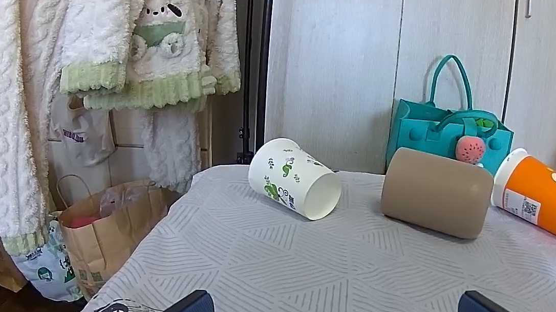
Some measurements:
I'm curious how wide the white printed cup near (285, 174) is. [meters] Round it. 0.06 m
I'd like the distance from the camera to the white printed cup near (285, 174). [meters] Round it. 0.38 m
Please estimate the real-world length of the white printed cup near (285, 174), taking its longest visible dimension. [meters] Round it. 0.10 m
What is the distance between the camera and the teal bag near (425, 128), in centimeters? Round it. 84 cm
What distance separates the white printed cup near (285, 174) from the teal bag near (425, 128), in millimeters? 550 mm
